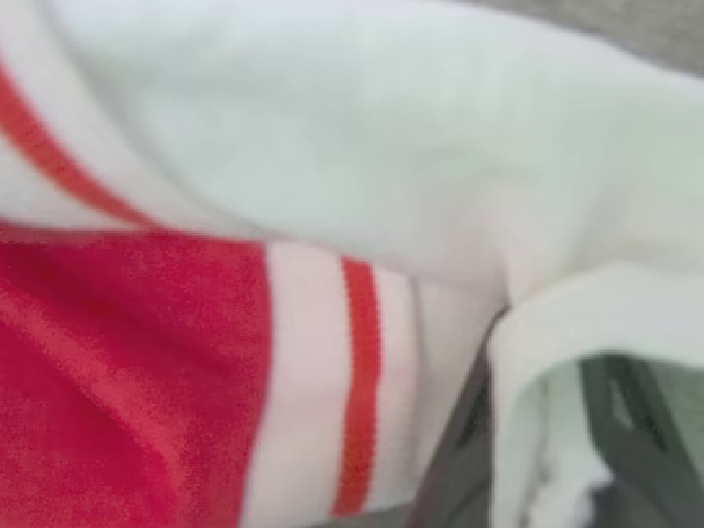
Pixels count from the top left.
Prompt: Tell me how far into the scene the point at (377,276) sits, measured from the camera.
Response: 9.8 centimeters

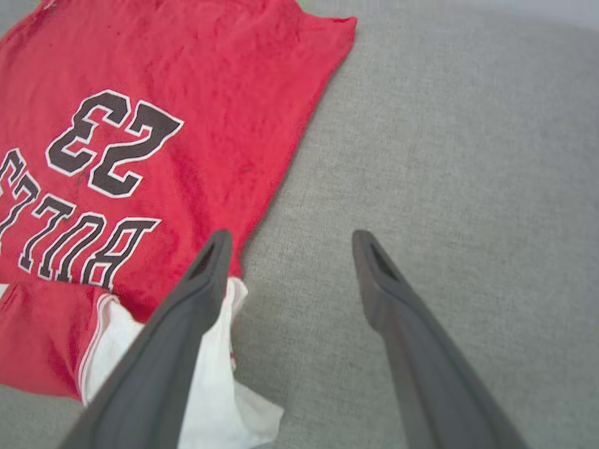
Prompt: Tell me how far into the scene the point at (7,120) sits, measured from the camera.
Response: 24.5 centimeters

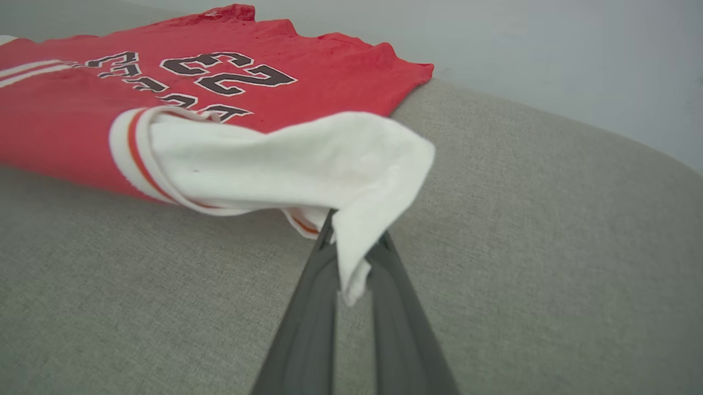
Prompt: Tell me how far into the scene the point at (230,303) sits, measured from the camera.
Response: 15.1 centimeters

